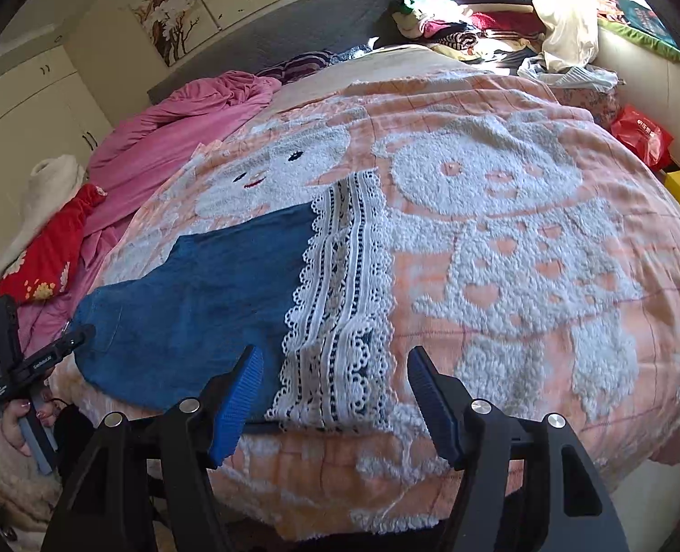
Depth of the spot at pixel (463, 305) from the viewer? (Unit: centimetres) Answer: 15 cm
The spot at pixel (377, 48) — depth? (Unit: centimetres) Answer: 142 cm
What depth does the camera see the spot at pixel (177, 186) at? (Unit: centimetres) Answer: 62 cm
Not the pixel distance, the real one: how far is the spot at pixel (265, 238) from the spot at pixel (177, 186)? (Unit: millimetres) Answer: 556 mm
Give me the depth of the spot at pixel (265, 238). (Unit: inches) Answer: 10 in
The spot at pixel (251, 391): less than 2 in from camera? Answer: no
